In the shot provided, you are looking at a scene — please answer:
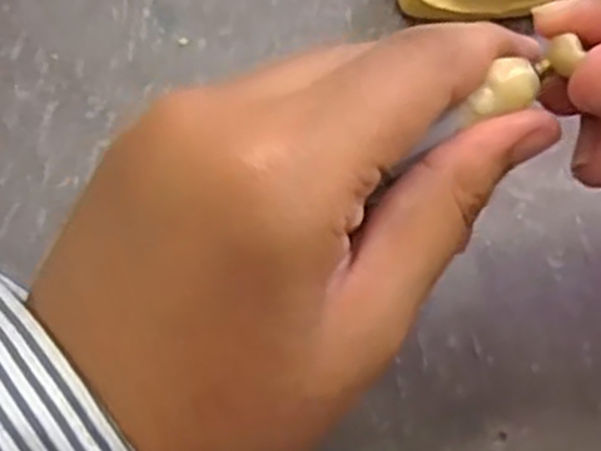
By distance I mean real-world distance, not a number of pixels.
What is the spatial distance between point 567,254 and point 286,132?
134mm

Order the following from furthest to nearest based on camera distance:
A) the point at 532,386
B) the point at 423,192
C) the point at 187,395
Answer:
1. the point at 532,386
2. the point at 423,192
3. the point at 187,395

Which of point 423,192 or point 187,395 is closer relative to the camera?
point 187,395

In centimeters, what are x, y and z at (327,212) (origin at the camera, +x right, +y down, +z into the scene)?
(0.4, -0.2, 15.0)

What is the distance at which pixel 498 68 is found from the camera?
17.9cm

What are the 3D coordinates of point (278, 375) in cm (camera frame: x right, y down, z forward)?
(-0.4, 2.5, 15.6)

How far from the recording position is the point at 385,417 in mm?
239

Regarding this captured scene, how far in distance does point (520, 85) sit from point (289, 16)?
0.364ft

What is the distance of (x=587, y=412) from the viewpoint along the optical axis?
0.245 m

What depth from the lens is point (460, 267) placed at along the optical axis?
0.252 metres

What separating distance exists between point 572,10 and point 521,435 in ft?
0.377

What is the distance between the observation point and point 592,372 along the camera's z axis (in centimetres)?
24.8

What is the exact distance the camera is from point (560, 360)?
0.813 ft

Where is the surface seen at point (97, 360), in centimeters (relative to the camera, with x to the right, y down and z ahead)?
(-3.6, 2.3, 16.0)

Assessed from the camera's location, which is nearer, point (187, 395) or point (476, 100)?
point (187, 395)

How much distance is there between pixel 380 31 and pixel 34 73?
4.08 inches

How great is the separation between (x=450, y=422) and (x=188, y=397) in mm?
104

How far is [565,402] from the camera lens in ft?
0.802

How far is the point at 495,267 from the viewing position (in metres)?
0.253

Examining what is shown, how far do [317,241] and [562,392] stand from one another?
123mm

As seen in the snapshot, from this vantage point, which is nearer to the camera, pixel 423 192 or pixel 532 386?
pixel 423 192

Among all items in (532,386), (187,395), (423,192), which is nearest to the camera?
(187,395)

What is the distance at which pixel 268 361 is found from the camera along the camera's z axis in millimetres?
153
